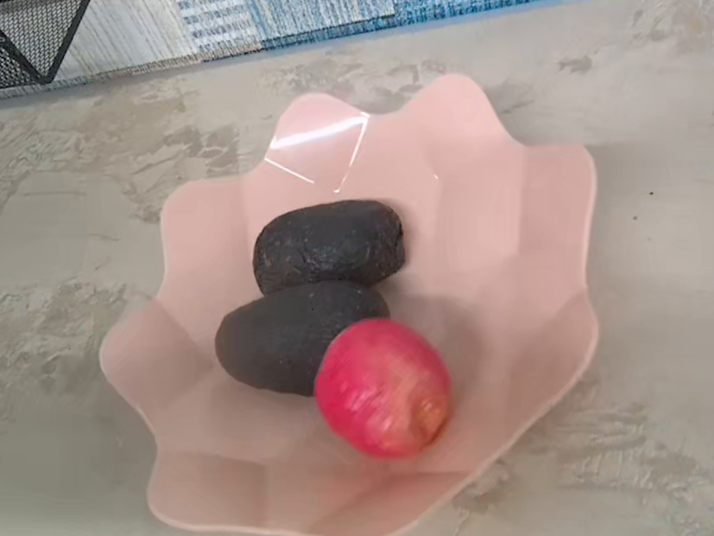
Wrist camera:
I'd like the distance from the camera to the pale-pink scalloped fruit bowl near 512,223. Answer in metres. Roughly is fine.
0.31

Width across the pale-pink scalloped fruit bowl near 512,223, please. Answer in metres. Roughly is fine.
0.24

